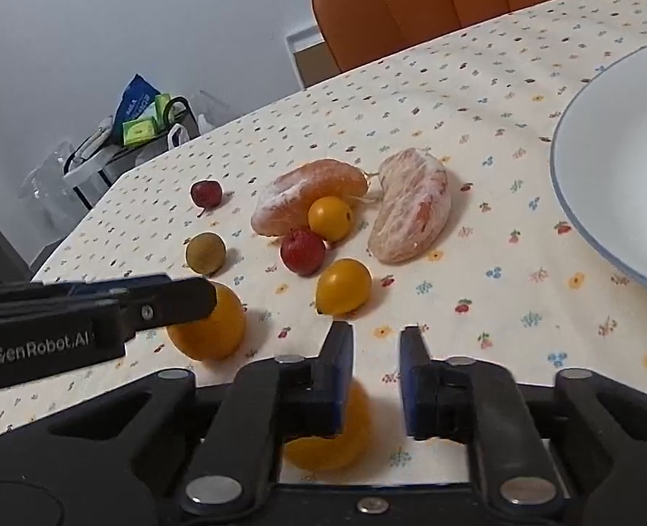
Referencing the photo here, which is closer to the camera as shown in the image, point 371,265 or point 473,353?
point 473,353

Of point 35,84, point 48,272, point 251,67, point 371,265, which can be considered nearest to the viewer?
point 371,265

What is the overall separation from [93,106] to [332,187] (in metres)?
2.225

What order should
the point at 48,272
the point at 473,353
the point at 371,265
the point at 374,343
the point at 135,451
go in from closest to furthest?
the point at 135,451, the point at 473,353, the point at 374,343, the point at 371,265, the point at 48,272

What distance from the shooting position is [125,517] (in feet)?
0.174

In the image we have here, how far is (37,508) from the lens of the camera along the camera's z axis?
52 millimetres

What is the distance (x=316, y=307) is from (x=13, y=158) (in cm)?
275.0

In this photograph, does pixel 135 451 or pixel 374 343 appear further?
pixel 374 343

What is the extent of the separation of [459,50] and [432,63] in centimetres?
2.7

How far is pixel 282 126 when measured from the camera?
1.637 ft

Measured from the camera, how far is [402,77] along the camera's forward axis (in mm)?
458

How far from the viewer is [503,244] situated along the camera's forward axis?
237 millimetres

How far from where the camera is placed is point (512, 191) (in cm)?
26.0

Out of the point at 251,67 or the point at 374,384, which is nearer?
the point at 374,384

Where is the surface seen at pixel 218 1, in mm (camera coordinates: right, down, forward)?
(-410, -957, 1800)

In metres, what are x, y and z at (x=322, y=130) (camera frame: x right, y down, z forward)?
(-0.002, -0.112, 0.444)

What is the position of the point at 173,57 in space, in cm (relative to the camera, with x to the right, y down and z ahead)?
(-61.1, -80.3, 196.9)

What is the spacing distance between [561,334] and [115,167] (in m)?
2.216

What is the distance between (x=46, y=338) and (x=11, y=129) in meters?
2.712

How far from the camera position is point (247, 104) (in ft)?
6.747

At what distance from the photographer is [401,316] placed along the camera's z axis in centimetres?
23.6

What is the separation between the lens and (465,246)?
24.9 cm

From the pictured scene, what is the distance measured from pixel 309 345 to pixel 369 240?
0.215ft
